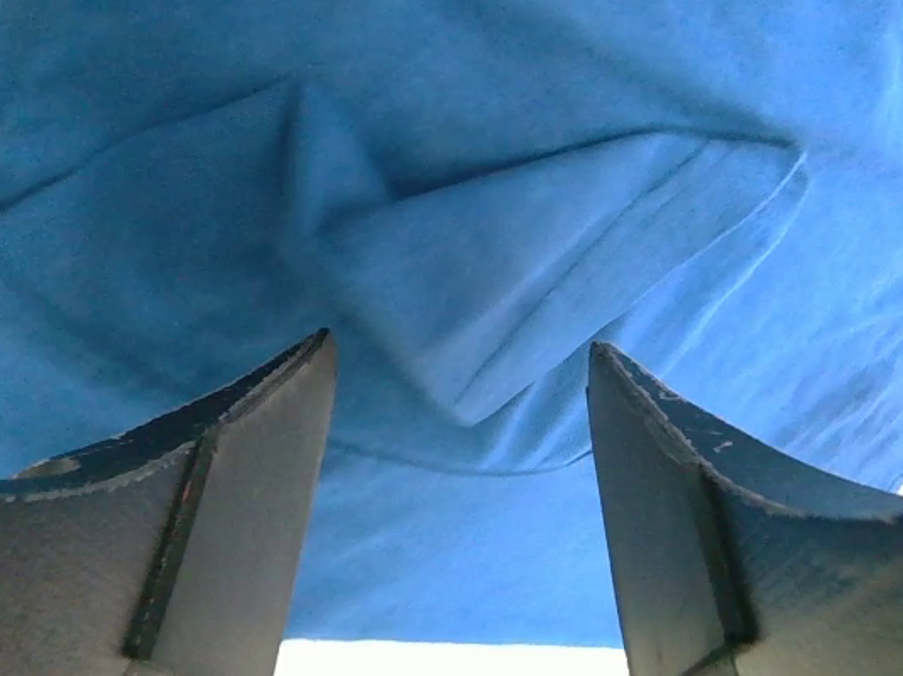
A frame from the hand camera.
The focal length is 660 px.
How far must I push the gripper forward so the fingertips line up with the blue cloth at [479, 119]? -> 4.7 cm
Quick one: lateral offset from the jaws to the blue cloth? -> right by 0.4 cm
